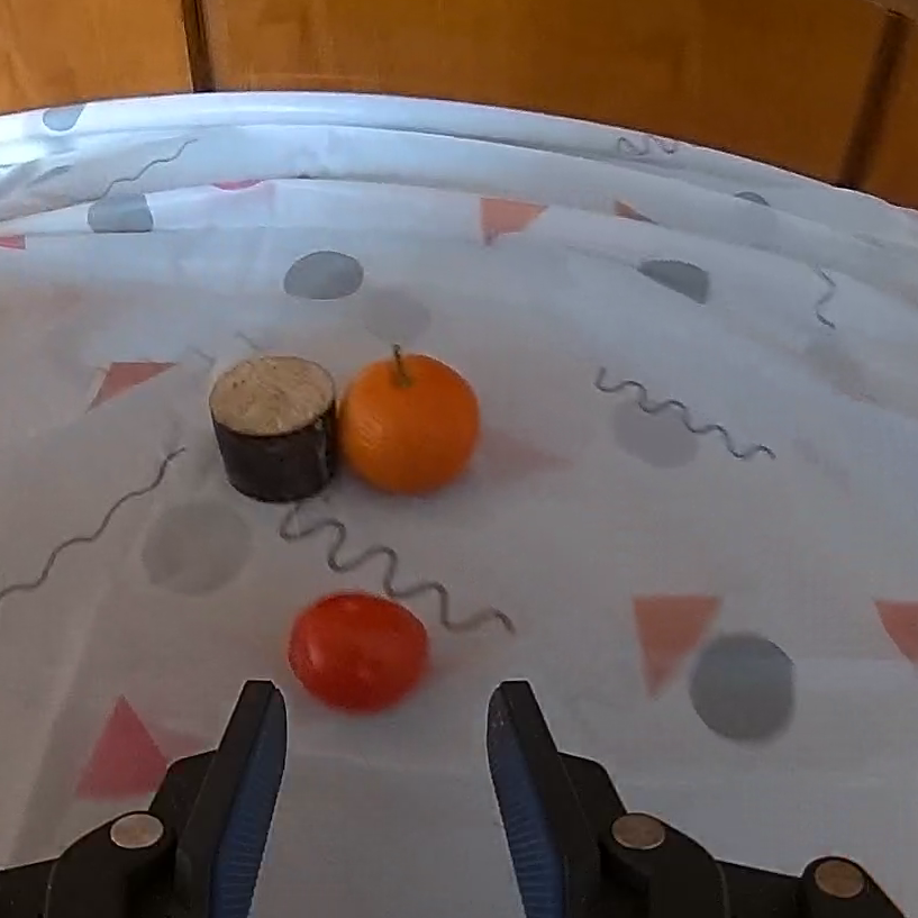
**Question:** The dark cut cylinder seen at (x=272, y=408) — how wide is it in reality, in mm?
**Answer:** 33 millimeters.

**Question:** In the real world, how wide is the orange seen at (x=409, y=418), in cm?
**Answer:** 3.7 centimeters.

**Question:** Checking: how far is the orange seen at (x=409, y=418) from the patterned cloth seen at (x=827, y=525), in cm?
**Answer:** 14.0 centimeters.

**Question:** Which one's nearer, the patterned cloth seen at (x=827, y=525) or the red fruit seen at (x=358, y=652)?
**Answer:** The red fruit.

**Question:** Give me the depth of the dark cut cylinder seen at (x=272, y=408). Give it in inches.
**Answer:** 7.2 inches.

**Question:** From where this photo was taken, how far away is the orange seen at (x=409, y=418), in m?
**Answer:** 0.177 meters.

